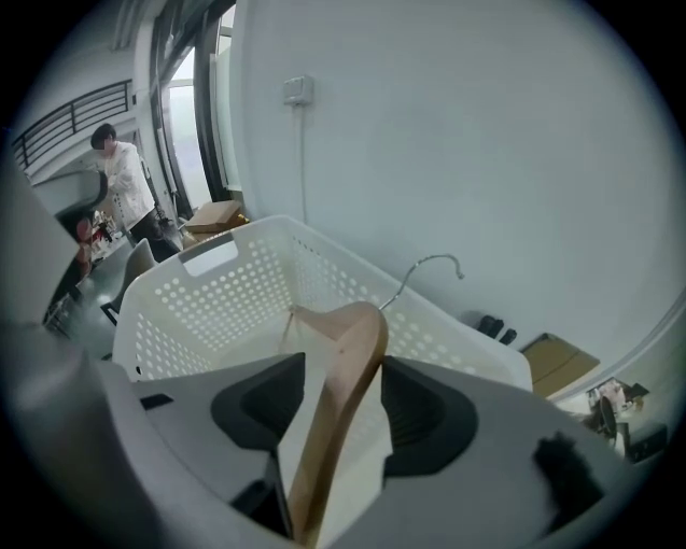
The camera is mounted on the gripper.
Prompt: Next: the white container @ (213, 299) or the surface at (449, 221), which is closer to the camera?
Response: I'd say the white container @ (213, 299).

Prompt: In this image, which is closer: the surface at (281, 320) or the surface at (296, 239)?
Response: The surface at (296, 239) is nearer the lens.

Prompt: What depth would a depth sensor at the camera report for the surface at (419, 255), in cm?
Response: I'd estimate 47 centimeters.

